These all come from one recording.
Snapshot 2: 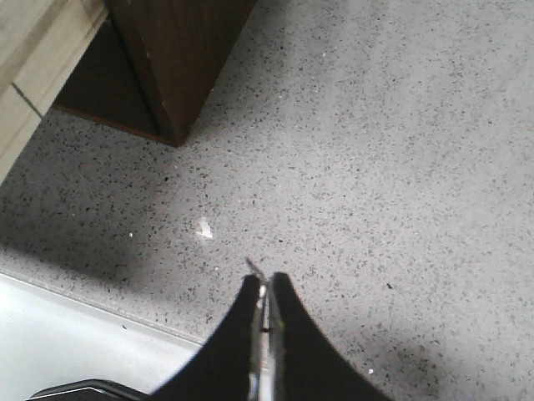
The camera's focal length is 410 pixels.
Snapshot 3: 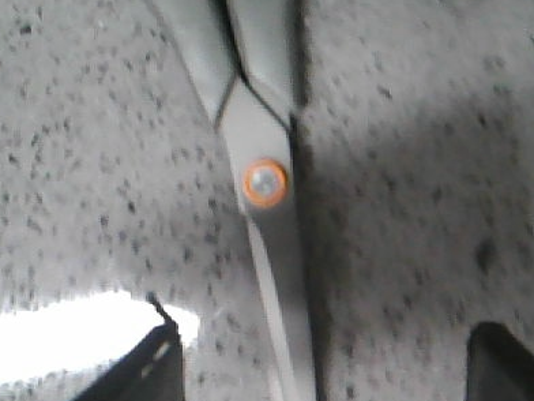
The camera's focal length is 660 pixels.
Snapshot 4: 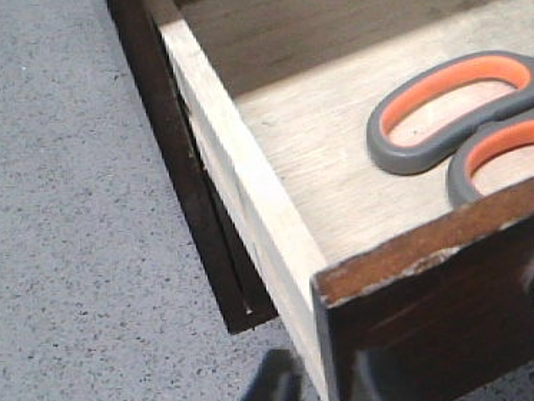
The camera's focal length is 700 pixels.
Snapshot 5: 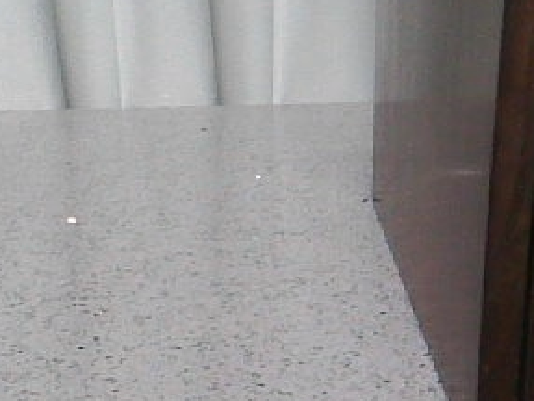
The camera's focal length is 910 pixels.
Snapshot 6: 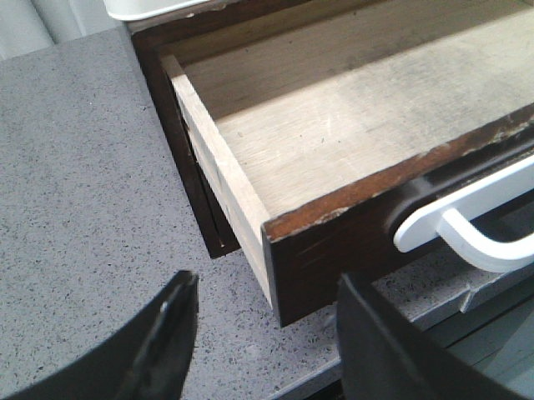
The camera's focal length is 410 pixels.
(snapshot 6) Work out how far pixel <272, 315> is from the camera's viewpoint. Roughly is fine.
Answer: Its depth is about 319 millimetres.
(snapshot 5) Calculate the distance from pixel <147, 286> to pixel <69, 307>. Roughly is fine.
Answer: Estimated: 37 millimetres.
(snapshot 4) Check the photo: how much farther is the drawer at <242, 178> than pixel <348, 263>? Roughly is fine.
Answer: That's about 47 millimetres.
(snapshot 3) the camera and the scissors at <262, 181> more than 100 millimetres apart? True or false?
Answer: True.
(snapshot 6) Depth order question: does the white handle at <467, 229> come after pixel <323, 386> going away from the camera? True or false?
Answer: False.
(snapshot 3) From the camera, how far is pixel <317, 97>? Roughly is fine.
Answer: Looks like 168 millimetres.
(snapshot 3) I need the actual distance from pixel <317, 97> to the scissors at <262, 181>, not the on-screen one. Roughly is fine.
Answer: Around 26 millimetres.
